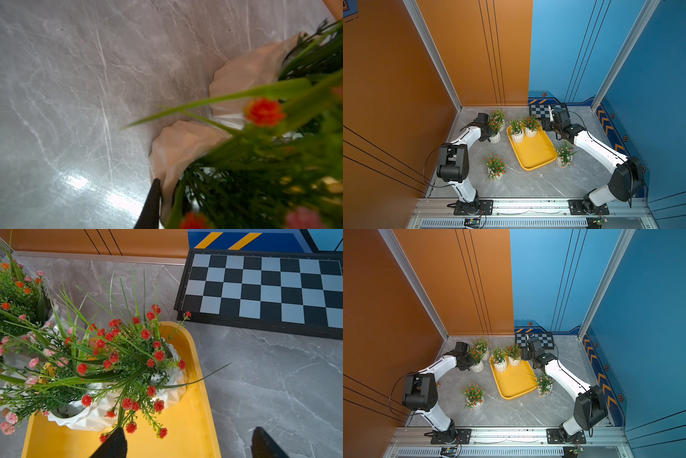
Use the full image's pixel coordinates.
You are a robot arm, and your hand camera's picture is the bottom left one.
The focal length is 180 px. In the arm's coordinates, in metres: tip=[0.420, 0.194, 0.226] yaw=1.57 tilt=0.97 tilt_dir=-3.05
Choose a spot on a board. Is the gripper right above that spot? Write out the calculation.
Board: pixel (268, 289)
Spot straight below the gripper: (206, 439)
Offset right in the picture ≈ 0.126 m
Offset up in the picture ≈ 0.232 m
Picture right, in the arm's axes = (cos(yaw), sin(yaw)) = (cos(1.57), sin(1.57)) = (0.001, 1.000)
Picture up, in the arm's axes = (-sin(yaw), cos(yaw)) = (-1.000, 0.001)
Move = offset right × picture right + offset up × picture up = 0.126 × (0.001, 1.000) + 0.232 × (-1.000, 0.001) = (-0.232, 0.126) m
Goal = tip + move = (0.420, 0.194) + (-0.232, 0.126) = (0.188, 0.320) m
Length of the move = √((-0.232)² + 0.126²) = 0.264 m
Lined up (within 0.02 m)? 0.264 ≥ 0.02, so no
